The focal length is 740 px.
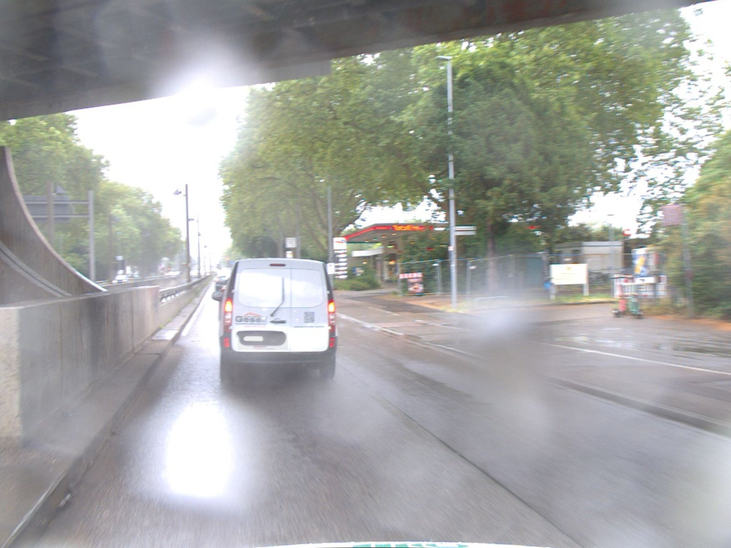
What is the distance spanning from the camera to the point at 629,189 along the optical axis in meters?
46.4

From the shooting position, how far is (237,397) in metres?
10.1

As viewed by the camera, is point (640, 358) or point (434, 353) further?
point (434, 353)

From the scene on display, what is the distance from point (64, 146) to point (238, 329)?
5883 cm

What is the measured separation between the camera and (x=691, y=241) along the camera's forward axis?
19420 millimetres

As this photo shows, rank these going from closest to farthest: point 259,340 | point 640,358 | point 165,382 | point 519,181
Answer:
1. point 259,340
2. point 165,382
3. point 640,358
4. point 519,181

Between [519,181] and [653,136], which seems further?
[653,136]

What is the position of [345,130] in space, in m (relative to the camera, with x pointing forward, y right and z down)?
(39.76, -1.09, -7.39)

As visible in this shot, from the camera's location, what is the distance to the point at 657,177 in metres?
42.1

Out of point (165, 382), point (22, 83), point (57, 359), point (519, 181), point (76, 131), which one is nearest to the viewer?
point (57, 359)

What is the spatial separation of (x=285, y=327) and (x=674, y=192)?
3578 cm

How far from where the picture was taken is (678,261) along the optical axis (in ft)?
67.1

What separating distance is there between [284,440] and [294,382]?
0.96 m

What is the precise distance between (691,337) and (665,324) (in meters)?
3.34

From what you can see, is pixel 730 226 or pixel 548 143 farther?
pixel 548 143

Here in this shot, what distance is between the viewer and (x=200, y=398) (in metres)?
9.95

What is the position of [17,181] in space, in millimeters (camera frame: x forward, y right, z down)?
(16824, -7909, -2012)

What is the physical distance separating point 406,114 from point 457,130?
5.64m

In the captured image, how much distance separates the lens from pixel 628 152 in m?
37.6

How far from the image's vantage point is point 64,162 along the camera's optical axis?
5984 cm

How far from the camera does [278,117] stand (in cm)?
4270

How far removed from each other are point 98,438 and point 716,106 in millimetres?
45249

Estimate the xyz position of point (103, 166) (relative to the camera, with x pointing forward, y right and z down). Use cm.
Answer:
(7266, -2573, -1001)
